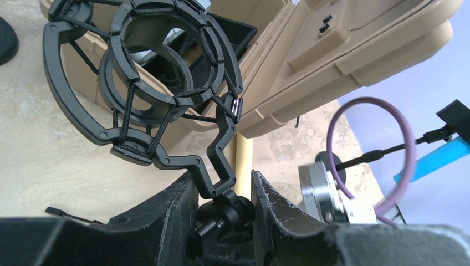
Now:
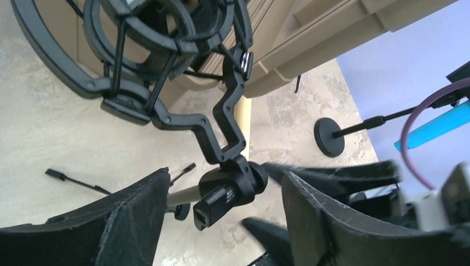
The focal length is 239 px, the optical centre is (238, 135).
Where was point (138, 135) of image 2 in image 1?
[145, 171]
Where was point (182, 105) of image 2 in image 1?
[188, 141]
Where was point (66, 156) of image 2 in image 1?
[79, 190]
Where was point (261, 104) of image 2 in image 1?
[263, 139]
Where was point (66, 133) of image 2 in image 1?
[81, 168]
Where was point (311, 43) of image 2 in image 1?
[299, 95]
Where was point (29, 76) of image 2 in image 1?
[52, 117]
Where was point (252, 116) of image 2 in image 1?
[254, 151]
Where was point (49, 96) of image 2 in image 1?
[68, 135]
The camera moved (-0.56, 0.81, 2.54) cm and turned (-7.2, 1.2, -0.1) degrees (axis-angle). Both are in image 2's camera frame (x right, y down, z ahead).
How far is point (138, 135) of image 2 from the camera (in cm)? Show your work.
Same point in image 1: (145, 171)
Lens distortion: small
With the camera's turn undone = (145, 171) rotated by (7.2, -1.2, 0.1) degrees = (140, 141)
Parallax in y = 141 − 135 = 6 px, too small to triangulate
Depth ≈ 37.7 cm
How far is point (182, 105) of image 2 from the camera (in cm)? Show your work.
Same point in image 1: (188, 141)
Lens distortion: small
With the camera's turn undone = (188, 141) rotated by (7.2, -1.2, 0.1) degrees = (183, 111)
Parallax in y = 111 − 105 = 6 px, too small to triangulate
Depth ≈ 43.4 cm
